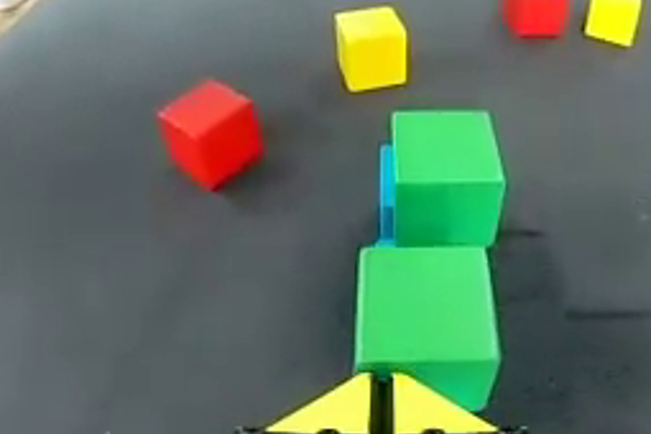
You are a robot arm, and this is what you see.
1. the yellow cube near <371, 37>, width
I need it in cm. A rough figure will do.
3 cm.
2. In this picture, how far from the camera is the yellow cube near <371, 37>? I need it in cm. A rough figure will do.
26 cm.
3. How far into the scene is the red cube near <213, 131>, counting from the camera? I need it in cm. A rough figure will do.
21 cm.
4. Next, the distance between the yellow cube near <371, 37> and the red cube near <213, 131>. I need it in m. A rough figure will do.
0.09 m.
